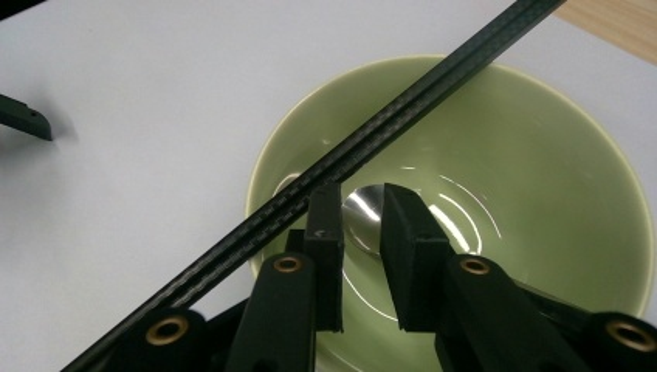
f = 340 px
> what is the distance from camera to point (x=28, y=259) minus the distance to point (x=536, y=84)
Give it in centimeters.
6.9
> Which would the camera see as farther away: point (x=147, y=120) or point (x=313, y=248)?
point (x=147, y=120)
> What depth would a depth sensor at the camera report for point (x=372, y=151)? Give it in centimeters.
10.1
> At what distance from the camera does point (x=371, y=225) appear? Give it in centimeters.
16.2
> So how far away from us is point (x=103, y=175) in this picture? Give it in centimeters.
21.3
